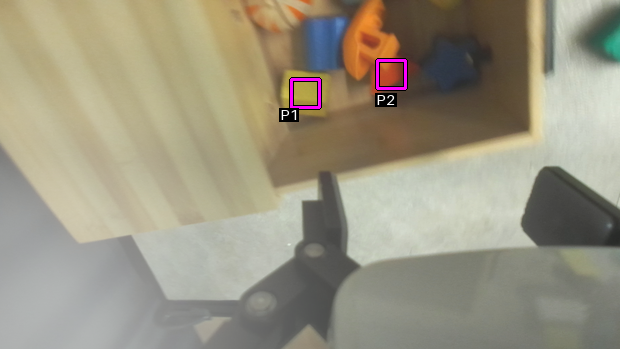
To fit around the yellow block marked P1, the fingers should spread 0.042 meters.
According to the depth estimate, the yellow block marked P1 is 0.303 meters from the camera.
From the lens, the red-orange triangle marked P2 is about 0.297 meters away.
